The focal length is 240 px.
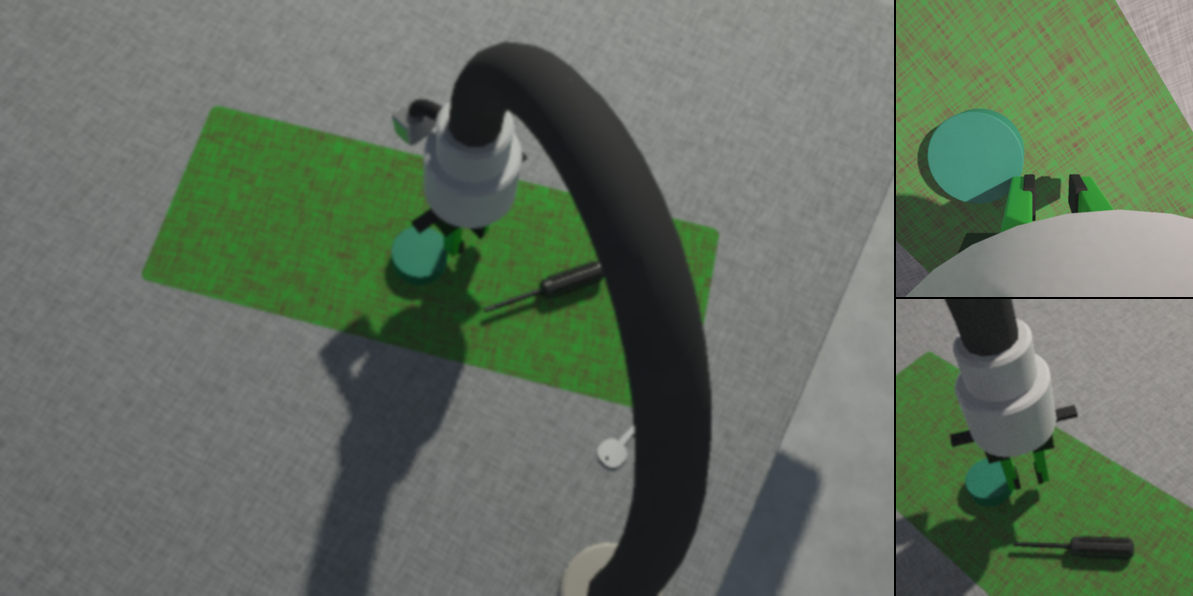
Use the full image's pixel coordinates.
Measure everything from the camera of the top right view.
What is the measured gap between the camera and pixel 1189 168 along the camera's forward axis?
169 millimetres

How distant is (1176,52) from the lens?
149 mm

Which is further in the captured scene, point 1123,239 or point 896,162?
point 896,162

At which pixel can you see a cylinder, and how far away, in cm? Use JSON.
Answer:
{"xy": [975, 155], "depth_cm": 13.7}

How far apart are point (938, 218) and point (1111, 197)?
0.408 feet

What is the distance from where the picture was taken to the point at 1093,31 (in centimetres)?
14.3

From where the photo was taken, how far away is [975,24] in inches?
5.42

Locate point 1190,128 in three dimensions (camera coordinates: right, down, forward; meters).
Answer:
(0.093, -0.013, 0.162)

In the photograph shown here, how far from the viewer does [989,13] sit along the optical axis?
5.38 inches

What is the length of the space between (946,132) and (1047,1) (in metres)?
0.094

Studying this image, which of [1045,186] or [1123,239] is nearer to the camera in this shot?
[1123,239]

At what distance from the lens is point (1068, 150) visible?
16.1 centimetres

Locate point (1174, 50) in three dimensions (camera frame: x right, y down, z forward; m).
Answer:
(0.077, -0.058, 0.148)

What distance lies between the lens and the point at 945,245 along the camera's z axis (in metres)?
0.175

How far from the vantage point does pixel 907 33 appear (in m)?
0.137

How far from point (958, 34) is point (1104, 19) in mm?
86

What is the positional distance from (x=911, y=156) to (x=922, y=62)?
0.200 ft
